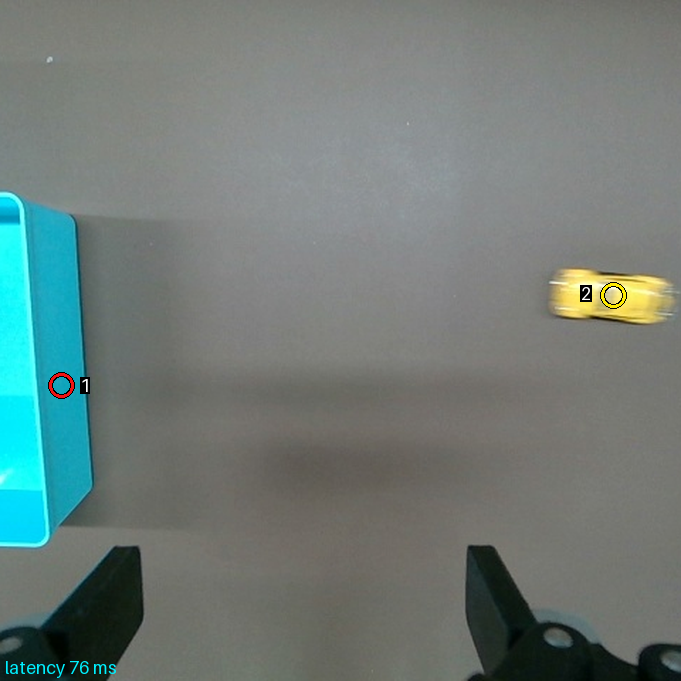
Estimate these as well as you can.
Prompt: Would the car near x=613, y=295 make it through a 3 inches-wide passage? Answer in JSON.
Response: {"estimate": true}

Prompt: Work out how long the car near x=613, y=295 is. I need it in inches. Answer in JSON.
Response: {"estimate_in": 5.0}

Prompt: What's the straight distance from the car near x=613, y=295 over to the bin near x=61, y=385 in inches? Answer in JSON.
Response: {"estimate_in": 21.2}

